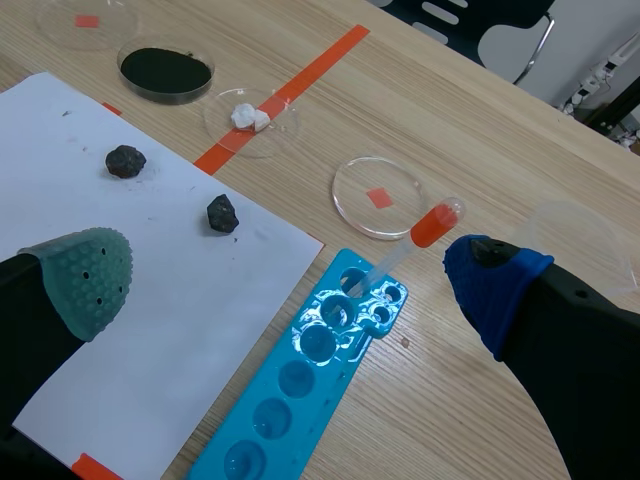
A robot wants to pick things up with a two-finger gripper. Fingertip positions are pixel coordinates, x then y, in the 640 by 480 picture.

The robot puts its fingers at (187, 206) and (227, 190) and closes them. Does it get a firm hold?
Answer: No

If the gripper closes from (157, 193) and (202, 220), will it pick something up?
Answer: No

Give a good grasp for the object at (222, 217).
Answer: [[195, 229], [244, 208]]

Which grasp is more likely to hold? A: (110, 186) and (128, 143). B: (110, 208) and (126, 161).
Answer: A

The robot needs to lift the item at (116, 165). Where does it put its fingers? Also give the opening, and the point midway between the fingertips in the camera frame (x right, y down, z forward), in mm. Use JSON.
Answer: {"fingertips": [[92, 171], [159, 159]], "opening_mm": 51, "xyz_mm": [-163, -59, 318]}

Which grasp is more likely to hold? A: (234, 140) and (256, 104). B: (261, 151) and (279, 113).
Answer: A

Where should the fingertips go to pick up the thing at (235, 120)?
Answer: [[208, 113], [291, 129]]

